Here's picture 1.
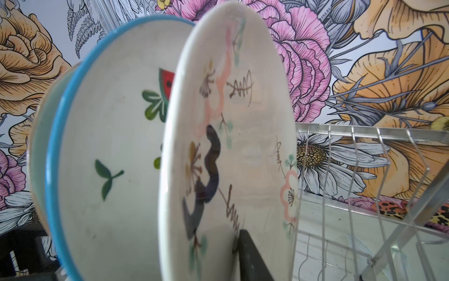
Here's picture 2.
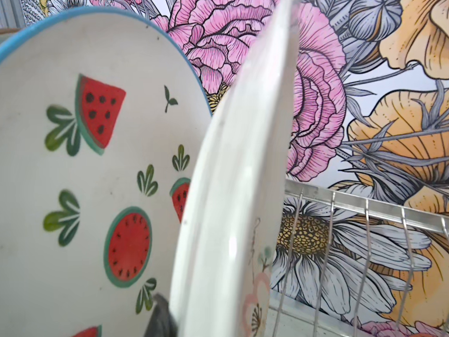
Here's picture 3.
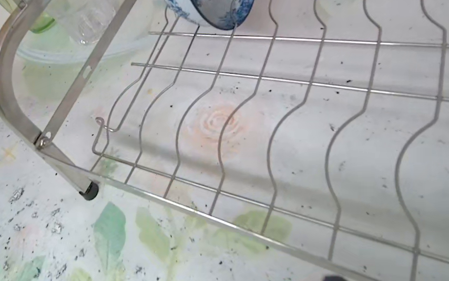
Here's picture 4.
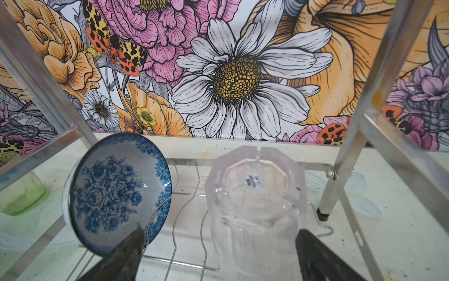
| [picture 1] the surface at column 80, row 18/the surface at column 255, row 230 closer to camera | the surface at column 255, row 230 |
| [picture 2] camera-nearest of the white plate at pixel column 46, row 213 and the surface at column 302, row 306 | the white plate at pixel column 46, row 213 |
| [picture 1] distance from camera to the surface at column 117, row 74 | 0.077m |
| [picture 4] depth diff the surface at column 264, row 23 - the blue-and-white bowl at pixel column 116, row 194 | 0.070m |
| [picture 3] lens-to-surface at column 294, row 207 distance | 0.270m |
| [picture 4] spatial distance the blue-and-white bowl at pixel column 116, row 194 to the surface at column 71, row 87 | 0.493m |
